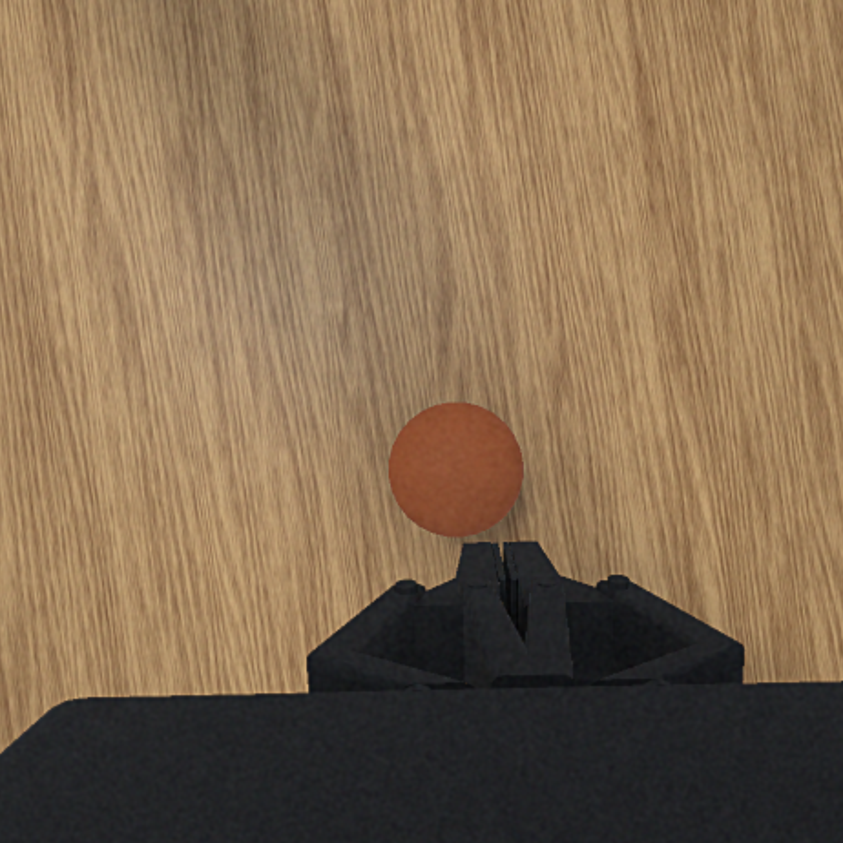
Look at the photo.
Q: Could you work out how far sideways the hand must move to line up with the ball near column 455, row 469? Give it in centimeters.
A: Estimate: 1.3 cm left.
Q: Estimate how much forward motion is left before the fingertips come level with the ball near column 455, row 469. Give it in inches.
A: I'd say 2.2 in.
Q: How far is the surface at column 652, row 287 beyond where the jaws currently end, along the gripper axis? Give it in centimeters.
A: It's 12.7 cm.
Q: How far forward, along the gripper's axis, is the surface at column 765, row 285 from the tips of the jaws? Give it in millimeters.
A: 129 mm from the fingertips.
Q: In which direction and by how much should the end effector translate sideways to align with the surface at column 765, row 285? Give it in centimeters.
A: Roughly 13.4 cm right for the surface at column 765, row 285.
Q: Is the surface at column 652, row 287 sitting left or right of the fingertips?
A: It's right for the surface at column 652, row 287.
